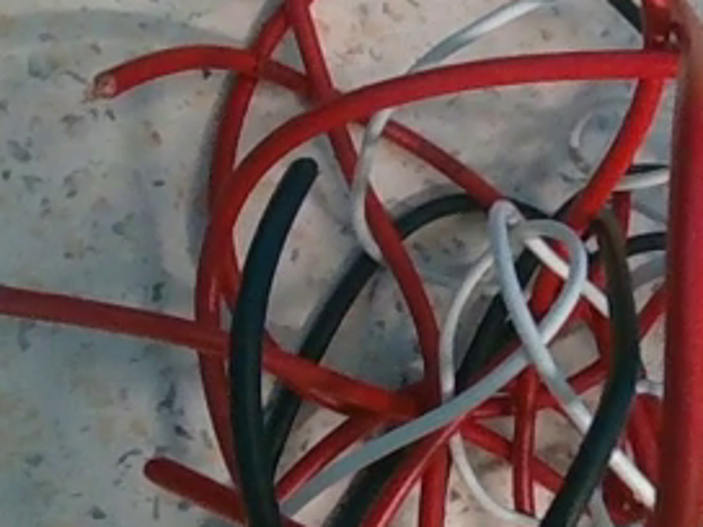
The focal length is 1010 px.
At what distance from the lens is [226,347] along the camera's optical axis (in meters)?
0.134

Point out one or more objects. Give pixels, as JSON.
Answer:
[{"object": "cables", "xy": [621, 259]}]

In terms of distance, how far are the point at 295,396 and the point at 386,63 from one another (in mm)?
54

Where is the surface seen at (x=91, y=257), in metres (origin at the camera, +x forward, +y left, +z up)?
(0.135, 0.033, 0.001)

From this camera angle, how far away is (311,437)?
14.8cm

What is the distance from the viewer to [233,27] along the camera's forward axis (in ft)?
0.485

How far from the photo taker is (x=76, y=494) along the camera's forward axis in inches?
5.18

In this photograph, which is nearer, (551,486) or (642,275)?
(551,486)

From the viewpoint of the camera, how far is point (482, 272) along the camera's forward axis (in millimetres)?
151

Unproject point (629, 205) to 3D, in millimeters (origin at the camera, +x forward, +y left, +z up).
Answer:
(173, -49, 10)

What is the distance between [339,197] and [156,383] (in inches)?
1.52

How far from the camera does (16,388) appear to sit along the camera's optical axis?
130 millimetres

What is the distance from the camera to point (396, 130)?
0.514ft

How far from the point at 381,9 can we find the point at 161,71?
0.130 feet

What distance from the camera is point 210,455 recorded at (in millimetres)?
140

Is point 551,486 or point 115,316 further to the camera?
point 551,486

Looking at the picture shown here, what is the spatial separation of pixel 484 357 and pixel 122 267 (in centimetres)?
5.3
